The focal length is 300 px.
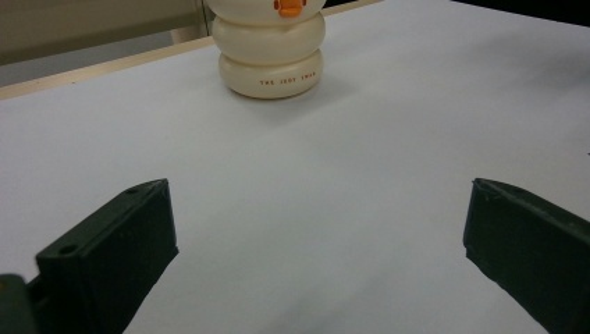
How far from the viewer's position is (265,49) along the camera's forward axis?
0.25 meters

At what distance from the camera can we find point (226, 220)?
0.585ft

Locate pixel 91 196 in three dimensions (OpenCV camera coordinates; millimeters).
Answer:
(-131, 20, 193)

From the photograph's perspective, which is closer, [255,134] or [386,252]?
[386,252]

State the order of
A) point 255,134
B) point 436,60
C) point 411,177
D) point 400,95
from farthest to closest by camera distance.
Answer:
point 436,60
point 400,95
point 255,134
point 411,177

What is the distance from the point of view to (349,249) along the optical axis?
0.16 meters

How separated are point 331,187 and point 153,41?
1.65 meters

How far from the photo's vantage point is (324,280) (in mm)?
150

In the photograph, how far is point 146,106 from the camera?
277 millimetres

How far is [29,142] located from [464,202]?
0.32 metres

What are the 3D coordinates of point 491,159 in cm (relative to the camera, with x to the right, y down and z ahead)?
(14.5, -0.5, 21.9)

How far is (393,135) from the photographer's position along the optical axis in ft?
0.79

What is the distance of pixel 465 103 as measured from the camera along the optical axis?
0.914 feet

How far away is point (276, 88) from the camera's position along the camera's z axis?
268 millimetres

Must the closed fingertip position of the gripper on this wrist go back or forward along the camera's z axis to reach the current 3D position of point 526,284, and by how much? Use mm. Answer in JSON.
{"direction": "back", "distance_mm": 38}

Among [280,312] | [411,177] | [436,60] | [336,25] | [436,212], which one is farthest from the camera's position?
[336,25]

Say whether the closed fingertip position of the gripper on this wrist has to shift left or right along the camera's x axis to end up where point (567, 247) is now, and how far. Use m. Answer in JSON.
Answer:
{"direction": "right", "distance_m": 0.049}

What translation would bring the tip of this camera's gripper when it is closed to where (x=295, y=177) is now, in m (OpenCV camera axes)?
(-0.009, 0.001, 0.093)

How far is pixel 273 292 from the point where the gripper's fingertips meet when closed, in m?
0.07

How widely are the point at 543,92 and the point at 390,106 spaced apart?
0.515 ft

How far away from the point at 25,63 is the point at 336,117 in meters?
1.60

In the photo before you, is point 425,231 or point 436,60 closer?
point 425,231

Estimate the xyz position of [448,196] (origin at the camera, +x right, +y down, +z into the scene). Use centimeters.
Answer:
(9.9, 2.0, 19.1)

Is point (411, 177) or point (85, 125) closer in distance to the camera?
point (411, 177)

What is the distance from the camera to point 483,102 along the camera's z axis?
28.0 cm

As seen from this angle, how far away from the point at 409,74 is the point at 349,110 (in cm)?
10.5

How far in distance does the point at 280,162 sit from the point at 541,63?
0.34 metres
